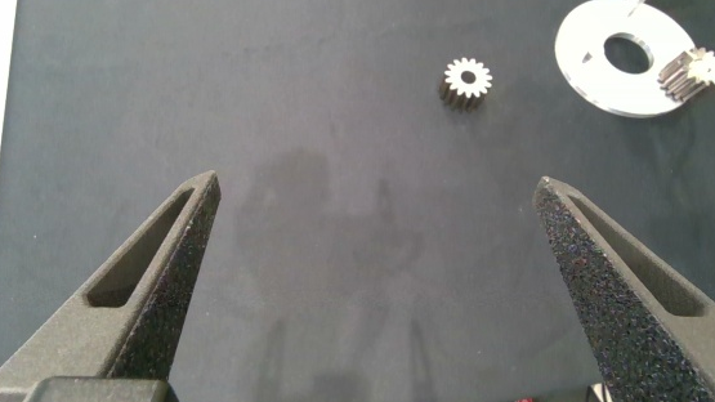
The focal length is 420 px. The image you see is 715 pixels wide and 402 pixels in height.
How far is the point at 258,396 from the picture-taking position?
0.309 meters

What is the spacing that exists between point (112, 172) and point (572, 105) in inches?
17.03

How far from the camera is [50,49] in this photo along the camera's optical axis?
398 mm

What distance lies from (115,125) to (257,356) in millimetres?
245

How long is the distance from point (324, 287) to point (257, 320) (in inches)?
2.29

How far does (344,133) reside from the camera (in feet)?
1.268

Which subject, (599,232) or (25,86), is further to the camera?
(25,86)

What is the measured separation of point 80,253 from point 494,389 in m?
0.346

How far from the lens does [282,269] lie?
34.1 cm

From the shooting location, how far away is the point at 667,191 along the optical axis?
1.264 feet

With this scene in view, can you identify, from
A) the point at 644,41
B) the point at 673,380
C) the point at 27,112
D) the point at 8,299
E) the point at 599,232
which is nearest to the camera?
the point at 673,380

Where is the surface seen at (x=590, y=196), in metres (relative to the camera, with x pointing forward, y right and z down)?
(0.379, 0.208, -0.004)

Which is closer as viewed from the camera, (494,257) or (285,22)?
(494,257)

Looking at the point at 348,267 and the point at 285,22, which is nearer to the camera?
the point at 348,267

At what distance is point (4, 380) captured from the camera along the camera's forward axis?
62 millimetres

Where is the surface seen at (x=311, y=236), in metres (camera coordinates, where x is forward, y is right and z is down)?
(0.352, -0.039, 0.030)

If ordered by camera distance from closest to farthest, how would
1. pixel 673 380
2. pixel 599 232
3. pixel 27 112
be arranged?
pixel 673 380
pixel 599 232
pixel 27 112

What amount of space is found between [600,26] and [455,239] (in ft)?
0.936

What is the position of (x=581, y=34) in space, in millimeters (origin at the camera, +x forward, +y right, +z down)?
(436, 231, -172)

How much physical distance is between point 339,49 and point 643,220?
12.67 inches

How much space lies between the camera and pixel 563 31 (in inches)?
17.19

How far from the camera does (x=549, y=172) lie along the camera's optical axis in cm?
38.4

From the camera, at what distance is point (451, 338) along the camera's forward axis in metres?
0.331
